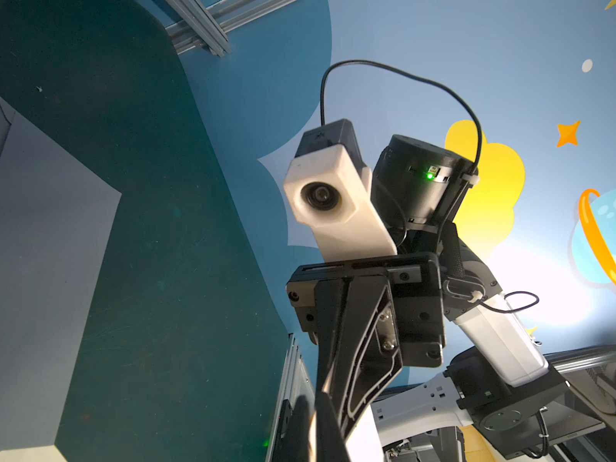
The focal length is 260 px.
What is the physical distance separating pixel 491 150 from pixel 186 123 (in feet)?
2.124

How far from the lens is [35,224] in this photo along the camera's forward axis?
0.201 m

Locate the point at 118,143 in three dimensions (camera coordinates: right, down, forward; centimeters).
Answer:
(-21.9, -9.3, 31.1)

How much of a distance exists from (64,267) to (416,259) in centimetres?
26.8

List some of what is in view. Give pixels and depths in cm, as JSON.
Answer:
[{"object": "grey-blue sheet", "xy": [28, 240], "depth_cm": 19.3}]

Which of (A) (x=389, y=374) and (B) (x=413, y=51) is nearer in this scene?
(A) (x=389, y=374)

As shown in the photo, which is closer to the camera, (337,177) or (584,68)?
(337,177)

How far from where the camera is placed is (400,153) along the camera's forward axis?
212 millimetres

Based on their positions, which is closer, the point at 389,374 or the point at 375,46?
the point at 389,374

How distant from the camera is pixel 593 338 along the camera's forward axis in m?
0.702

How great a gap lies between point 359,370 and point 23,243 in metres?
0.247

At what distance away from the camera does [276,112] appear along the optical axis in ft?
1.932

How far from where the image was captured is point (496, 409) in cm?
34.2

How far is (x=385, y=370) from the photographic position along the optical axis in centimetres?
13.8

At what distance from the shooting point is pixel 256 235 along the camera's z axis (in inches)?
25.50

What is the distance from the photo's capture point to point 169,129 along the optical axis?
0.426 m

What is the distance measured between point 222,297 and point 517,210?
699 mm

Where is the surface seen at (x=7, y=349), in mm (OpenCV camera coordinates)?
(-191, 70, 162)
